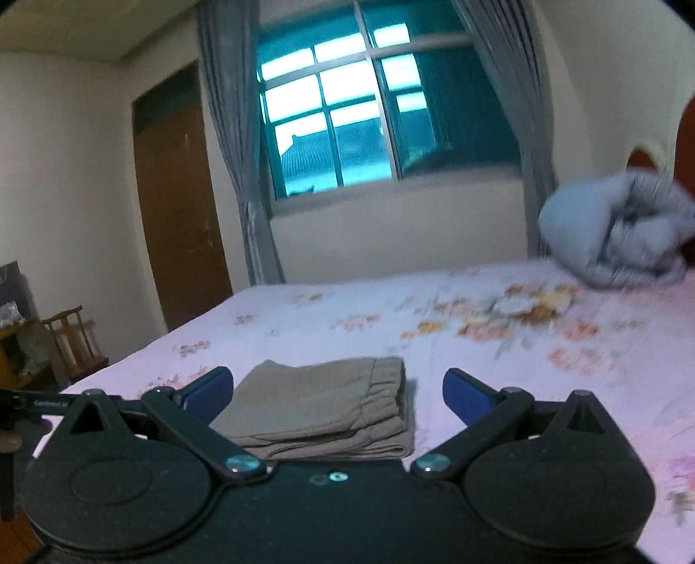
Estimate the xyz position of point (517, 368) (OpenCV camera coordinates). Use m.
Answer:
(0.297, 0.122, 0.485)

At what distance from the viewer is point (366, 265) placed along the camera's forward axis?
186.7 centimetres

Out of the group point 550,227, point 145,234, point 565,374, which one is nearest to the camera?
point 565,374

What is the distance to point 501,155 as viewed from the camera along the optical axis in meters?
1.57

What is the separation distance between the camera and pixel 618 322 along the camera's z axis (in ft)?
1.69

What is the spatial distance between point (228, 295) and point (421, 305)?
5.452 ft

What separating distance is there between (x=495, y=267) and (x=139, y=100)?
9.811ft

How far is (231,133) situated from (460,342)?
1.81 metres

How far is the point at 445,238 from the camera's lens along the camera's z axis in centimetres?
171.4

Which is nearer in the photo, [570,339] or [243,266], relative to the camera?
[570,339]

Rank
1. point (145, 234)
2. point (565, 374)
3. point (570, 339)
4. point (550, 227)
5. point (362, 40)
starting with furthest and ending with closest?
point (145, 234) → point (362, 40) → point (550, 227) → point (570, 339) → point (565, 374)

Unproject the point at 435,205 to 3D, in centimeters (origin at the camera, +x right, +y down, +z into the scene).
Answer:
(51.2, -50.3, 170.2)

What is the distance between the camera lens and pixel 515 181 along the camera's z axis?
1540 mm

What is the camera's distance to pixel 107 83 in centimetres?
182.4

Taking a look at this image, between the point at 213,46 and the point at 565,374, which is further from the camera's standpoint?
the point at 213,46

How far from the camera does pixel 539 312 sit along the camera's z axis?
2.223 feet

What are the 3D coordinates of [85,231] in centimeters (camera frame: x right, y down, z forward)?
(-196.0, -49.4, 186.6)

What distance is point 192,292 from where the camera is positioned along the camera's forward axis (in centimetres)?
230.8

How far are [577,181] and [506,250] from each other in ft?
2.03

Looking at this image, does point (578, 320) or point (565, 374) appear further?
point (578, 320)

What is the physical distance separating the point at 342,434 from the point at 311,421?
4.5 centimetres

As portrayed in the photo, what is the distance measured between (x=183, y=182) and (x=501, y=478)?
99.53 inches

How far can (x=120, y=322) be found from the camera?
2142mm
